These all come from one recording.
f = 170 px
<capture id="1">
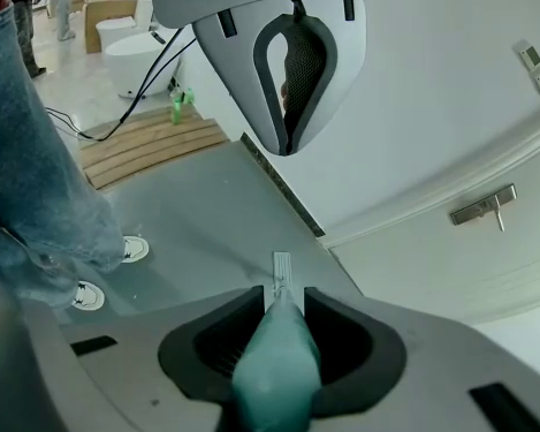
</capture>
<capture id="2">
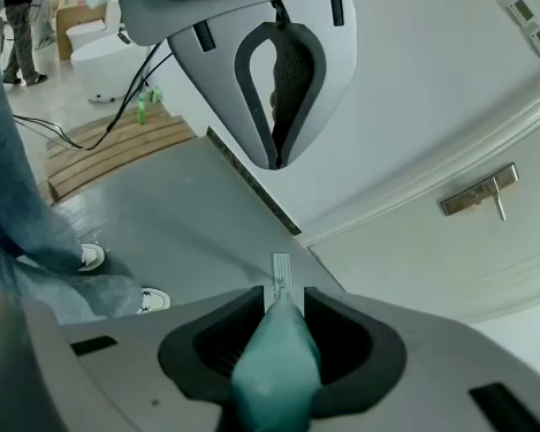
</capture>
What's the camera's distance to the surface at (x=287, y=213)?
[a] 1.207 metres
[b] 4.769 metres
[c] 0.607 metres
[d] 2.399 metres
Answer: a
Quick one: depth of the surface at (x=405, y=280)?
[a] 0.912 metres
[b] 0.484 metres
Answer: a
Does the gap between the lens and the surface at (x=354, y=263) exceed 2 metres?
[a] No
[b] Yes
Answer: a
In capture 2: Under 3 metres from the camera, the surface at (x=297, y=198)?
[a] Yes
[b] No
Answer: a
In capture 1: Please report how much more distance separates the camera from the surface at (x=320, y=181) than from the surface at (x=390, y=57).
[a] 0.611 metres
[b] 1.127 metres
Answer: a
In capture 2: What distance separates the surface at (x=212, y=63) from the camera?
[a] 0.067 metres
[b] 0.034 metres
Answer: a
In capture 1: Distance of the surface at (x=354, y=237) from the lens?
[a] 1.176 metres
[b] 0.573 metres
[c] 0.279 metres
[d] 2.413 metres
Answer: a
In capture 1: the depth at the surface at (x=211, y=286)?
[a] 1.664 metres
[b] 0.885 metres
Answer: b
